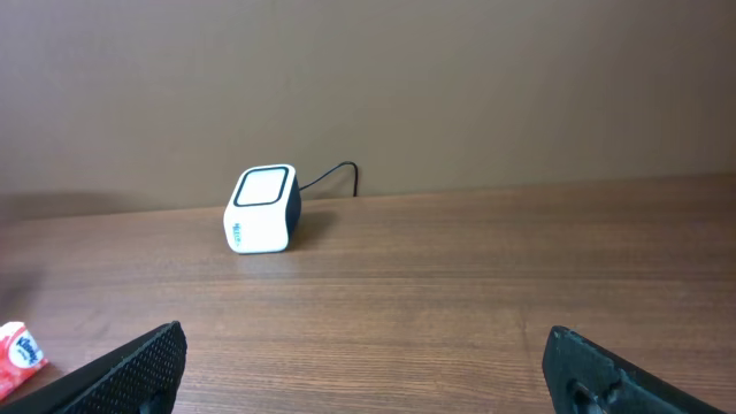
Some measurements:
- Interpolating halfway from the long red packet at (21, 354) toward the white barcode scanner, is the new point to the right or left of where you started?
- Right.
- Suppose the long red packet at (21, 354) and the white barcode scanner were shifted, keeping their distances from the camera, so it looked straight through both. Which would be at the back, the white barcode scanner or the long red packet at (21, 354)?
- The white barcode scanner.
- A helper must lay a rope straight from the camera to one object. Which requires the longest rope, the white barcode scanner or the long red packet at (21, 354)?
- The white barcode scanner.
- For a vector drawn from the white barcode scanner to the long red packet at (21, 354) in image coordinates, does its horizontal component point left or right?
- Left.
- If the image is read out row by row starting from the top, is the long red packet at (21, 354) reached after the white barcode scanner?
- Yes.
